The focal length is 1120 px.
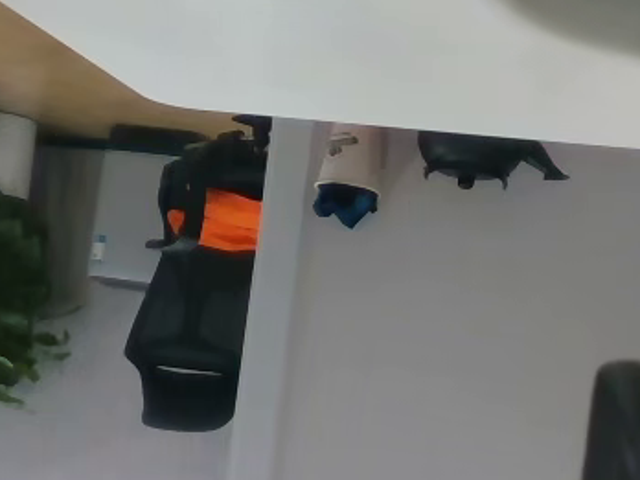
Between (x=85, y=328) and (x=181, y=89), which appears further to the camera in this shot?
(x=85, y=328)

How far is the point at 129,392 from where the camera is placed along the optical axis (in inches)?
189.31

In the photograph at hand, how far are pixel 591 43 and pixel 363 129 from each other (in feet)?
4.589

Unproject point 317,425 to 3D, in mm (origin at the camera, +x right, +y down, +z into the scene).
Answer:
(-4, 255, 1561)

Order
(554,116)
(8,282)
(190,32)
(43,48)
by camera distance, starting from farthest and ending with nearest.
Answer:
1. (8,282)
2. (43,48)
3. (554,116)
4. (190,32)

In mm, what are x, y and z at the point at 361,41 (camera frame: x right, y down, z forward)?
(19, -91, 511)

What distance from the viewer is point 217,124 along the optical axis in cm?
448.8

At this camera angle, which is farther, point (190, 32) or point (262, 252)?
point (262, 252)

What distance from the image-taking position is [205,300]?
3306mm

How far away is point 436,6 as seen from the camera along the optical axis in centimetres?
45.0

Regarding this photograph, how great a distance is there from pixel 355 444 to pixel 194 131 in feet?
11.264

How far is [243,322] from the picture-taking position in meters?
3.268

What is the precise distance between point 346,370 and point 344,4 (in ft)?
3.716

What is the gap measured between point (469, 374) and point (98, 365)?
11.734 ft

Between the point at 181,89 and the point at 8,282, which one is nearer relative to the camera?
the point at 181,89

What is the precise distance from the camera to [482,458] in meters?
1.494

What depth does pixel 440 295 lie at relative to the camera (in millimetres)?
1535

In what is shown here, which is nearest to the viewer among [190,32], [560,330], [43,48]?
[190,32]

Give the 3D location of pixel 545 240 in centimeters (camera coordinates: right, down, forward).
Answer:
(29.7, -0.1, 150.5)

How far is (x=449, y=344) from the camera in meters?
1.523

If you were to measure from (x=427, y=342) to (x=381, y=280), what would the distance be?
106 mm

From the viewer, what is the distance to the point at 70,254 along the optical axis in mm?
4991

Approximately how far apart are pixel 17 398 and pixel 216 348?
6.613 feet
